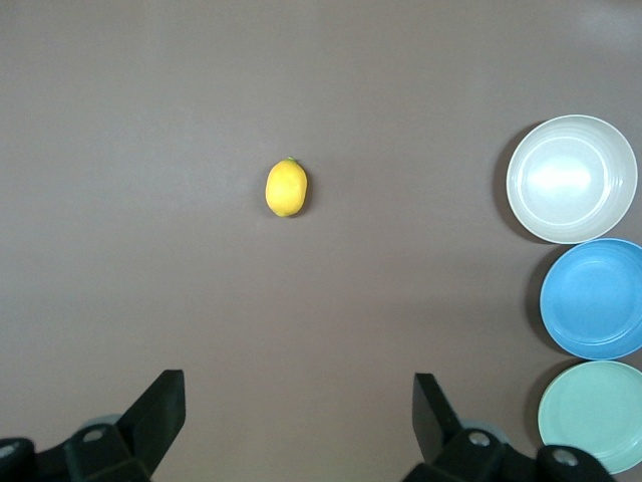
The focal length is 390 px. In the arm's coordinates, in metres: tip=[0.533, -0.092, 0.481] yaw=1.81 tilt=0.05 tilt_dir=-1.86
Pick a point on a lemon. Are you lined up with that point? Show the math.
Lemon: pixel (286, 186)
Where the gripper would land: (330, 263)
Gap right in the picture ≈ -0.062 m
Gap up in the picture ≈ 0.124 m
Picture right, in the arm's axes = (cos(yaw), sin(yaw)) = (cos(1.81), sin(1.81)) = (-0.237, 0.972)
Picture up, in the arm's axes = (-sin(yaw), cos(yaw)) = (-0.972, -0.237)
Move = gap right · picture right + gap up · picture up = -0.062 · (-0.237, 0.972) + 0.124 · (-0.972, -0.237) = (-0.106, -0.090) m
Target = tip + move = (0.533, -0.092) + (-0.106, -0.090) = (0.427, -0.182) m
Distance to move = √((-0.106)² + (-0.090)²) = 0.139 m
Lined up (within 0.02 m)? 0.139 ≥ 0.02, so no
